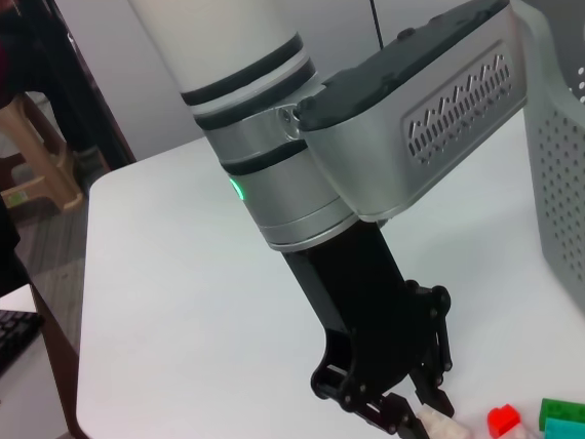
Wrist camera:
the depth move for the wooden stool near <54, 184> to reach the red block near <502, 420>, relative to the camera, is closer
The vertical direction in the picture that takes the wooden stool near <54, 184> to the red block near <502, 420> is down.
In this photo, the way the wooden stool near <54, 184> must go, left or right, to reach the red block near <502, 420> is right.
